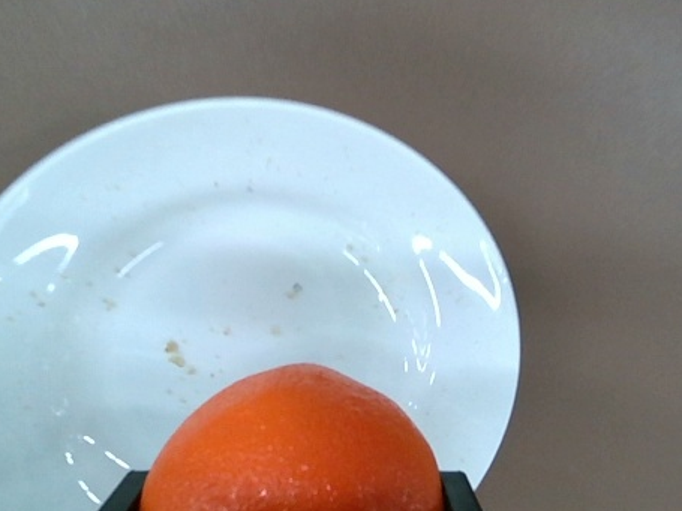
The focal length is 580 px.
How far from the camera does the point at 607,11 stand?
0.826ft

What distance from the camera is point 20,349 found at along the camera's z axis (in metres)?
0.22

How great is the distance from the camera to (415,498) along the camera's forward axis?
12.3 centimetres

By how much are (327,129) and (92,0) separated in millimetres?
97

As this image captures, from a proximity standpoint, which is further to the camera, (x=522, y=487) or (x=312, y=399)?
(x=522, y=487)

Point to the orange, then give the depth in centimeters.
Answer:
(294, 499), 11.1 centimeters

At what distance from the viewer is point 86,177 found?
199 mm

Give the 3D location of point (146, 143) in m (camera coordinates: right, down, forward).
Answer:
(-0.067, -0.038, 0.199)

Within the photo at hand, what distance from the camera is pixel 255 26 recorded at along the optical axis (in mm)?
223

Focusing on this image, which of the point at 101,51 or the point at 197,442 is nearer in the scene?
the point at 197,442

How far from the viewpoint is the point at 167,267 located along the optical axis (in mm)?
233

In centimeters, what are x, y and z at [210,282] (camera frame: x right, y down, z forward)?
(-5.4, 1.1, 24.0)

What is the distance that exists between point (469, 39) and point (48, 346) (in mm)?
210

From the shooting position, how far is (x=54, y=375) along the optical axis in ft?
0.75

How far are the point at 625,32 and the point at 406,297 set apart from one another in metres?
0.15

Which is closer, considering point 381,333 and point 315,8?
point 315,8

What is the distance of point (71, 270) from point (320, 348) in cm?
10.7

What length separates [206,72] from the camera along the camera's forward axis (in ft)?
0.73

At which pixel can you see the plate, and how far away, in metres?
(225,283), 0.241 metres
